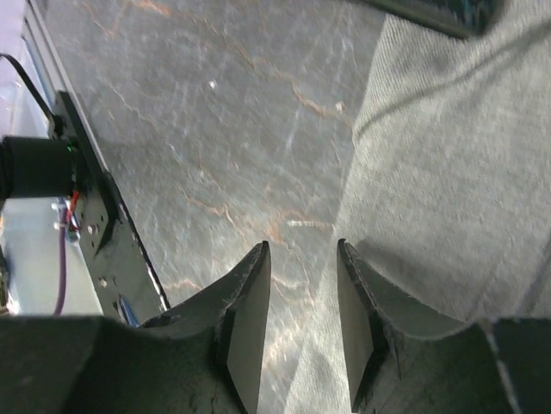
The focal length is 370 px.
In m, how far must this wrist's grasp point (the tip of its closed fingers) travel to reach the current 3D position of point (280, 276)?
0.063

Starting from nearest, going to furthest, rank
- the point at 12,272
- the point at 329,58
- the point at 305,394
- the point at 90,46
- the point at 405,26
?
the point at 405,26 → the point at 329,58 → the point at 305,394 → the point at 90,46 → the point at 12,272

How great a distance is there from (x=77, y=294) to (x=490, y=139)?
0.476 meters

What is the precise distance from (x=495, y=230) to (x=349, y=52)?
9.8 cm

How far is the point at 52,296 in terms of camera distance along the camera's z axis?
1.813ft

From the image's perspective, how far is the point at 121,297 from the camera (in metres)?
0.363

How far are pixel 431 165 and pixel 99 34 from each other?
1.199ft

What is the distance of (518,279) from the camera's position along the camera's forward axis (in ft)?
0.393

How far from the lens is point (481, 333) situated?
34mm

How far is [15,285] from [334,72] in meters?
0.787

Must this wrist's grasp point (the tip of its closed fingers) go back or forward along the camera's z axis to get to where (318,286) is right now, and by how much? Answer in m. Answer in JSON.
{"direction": "forward", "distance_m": 0.038}

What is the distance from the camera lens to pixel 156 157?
0.305 metres

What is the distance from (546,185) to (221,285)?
10.6 cm

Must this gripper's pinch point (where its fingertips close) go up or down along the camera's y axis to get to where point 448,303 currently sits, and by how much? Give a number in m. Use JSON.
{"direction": "down", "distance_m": 0.020}

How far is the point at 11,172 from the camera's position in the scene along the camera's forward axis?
0.363 meters

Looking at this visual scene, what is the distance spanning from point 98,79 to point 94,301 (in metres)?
0.233

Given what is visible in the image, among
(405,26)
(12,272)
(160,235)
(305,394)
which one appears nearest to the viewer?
(405,26)

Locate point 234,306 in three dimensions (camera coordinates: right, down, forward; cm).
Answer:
(-0.9, 2.3, 8.5)

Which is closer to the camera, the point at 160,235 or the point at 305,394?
the point at 305,394

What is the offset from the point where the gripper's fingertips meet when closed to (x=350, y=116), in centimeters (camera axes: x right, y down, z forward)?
(2.3, -5.8, 1.8)

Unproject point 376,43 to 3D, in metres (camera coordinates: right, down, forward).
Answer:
(0.043, -0.070, 0.155)

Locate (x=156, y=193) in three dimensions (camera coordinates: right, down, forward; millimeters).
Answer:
(-95, -11, 308)

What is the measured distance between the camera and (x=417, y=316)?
75 millimetres

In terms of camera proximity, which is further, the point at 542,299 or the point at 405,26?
the point at 405,26

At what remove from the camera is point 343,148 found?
17.1 centimetres

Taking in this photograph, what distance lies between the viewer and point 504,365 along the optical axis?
0.100 feet

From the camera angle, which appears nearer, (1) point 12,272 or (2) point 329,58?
(2) point 329,58
